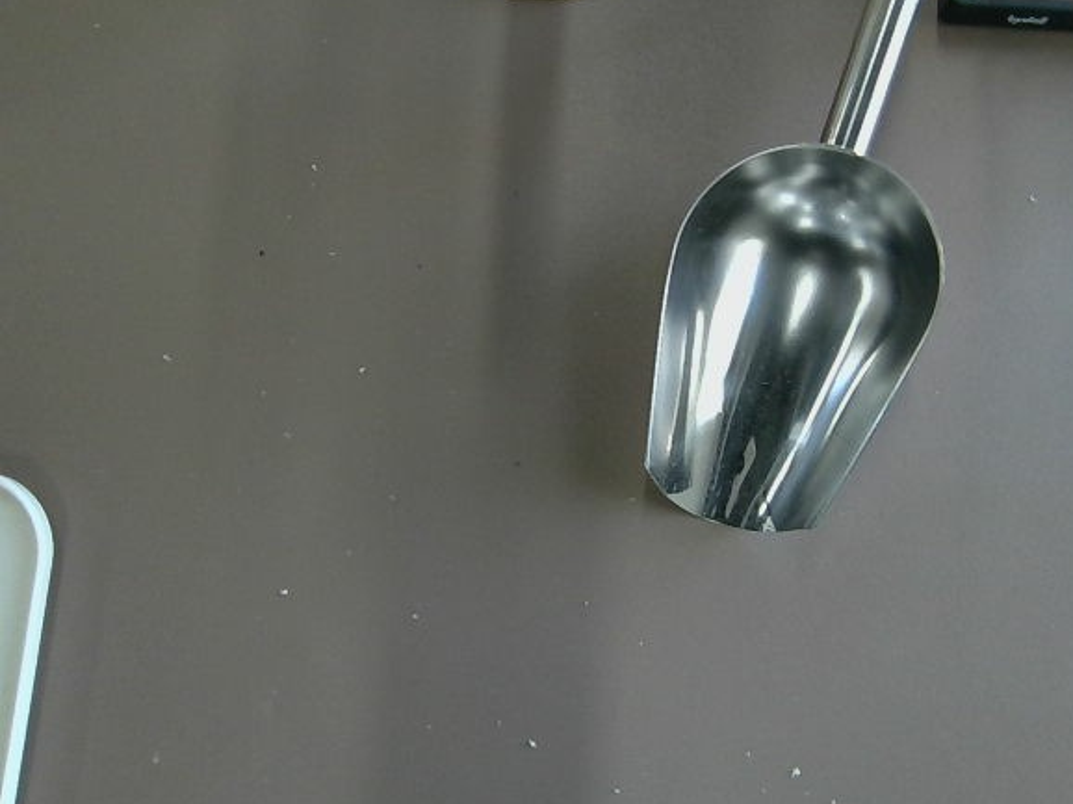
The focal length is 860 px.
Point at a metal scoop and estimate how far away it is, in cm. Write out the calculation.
Position in the image: (802, 288)
Opposite edges: (716, 182), (939, 256)
Span in pixels = √((939 − 716)² + (256 − 182)²) = 235 px
Actual span ≈ 8.4 cm
Depth = focal length × actual span / span in pixels = 860 × 8.4 / 235 = 30.7 cm
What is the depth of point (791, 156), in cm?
31.2
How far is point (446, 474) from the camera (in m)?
0.352
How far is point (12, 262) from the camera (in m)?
0.377
